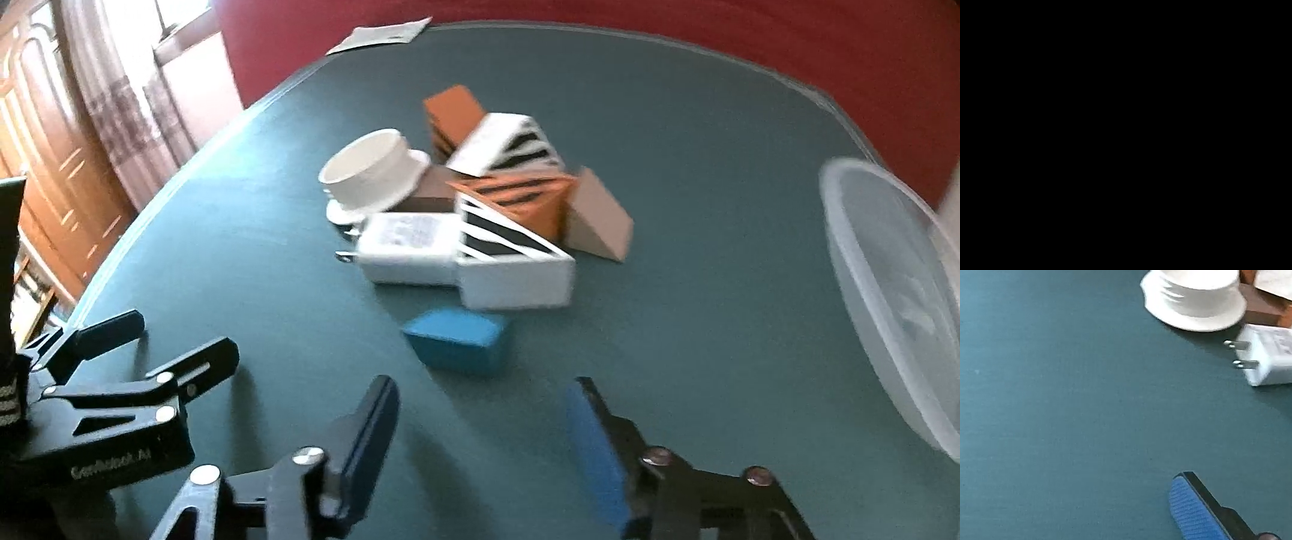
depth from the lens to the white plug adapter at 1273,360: 15.3 cm
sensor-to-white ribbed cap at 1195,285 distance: 16.0 cm
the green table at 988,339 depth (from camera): 14.5 cm
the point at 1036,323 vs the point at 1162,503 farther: the point at 1036,323
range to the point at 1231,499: 13.0 cm
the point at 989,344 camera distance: 14.3 cm
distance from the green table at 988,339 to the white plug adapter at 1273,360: 14.6 cm
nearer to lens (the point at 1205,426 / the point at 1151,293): the point at 1205,426
